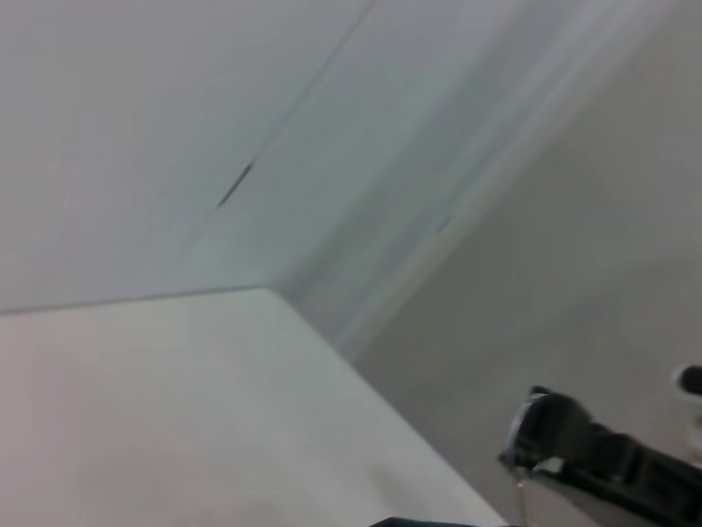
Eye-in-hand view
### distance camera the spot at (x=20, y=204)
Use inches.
15.5 inches

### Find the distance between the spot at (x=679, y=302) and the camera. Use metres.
1.497 metres

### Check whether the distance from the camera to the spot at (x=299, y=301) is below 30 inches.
no

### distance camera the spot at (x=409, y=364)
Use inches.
64.3 inches

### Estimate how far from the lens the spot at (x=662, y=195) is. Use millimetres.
1483 millimetres

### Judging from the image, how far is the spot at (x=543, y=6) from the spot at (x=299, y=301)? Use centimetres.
46.1 centimetres

